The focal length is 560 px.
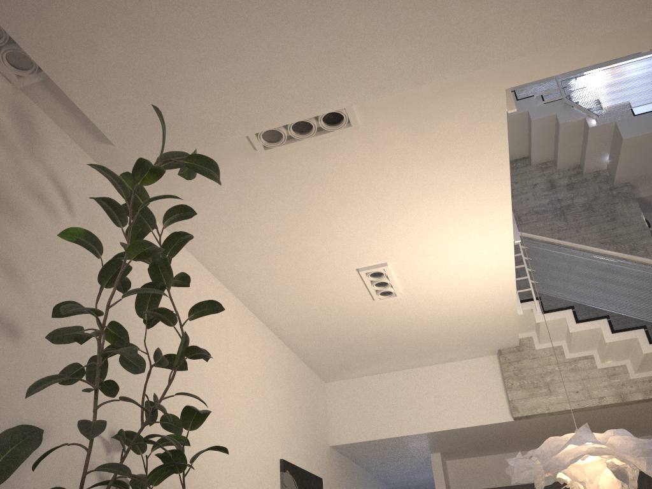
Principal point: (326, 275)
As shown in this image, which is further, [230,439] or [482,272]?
[482,272]

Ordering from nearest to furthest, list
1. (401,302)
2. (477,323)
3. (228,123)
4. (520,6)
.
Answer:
(520,6) < (228,123) < (401,302) < (477,323)

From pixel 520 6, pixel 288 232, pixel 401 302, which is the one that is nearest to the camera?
pixel 520 6

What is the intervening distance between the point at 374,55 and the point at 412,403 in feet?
16.5

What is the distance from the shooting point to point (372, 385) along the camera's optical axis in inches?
285

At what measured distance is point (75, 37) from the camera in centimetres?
262

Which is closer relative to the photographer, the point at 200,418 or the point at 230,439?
the point at 200,418

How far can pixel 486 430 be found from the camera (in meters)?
6.84

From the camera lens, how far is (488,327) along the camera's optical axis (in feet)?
20.3

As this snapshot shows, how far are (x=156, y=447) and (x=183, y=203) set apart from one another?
5.42 feet

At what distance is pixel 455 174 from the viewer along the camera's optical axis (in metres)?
3.86

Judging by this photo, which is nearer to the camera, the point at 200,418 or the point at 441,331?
the point at 200,418

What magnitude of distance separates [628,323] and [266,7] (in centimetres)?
568

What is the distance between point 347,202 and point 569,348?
12.3ft

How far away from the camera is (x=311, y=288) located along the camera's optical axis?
203 inches

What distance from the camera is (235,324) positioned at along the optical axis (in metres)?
5.07

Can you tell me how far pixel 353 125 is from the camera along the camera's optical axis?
132 inches

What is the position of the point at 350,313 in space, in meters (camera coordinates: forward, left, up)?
(5.67, -0.25, -0.38)

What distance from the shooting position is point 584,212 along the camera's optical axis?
7.25 m

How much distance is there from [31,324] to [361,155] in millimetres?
2141

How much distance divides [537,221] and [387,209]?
398 cm

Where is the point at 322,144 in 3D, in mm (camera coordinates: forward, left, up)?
(3525, 22, 817)

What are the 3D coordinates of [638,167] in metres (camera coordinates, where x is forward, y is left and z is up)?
(6.99, -3.87, 1.34)
